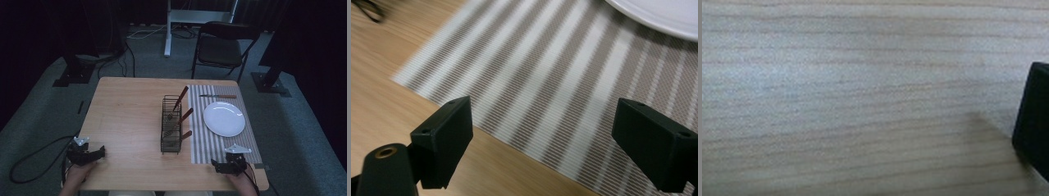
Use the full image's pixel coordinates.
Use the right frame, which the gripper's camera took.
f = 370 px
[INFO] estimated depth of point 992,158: 112 mm.
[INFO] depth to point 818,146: 104 mm.
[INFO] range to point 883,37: 119 mm.
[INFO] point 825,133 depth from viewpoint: 106 mm.
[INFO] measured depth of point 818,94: 109 mm.
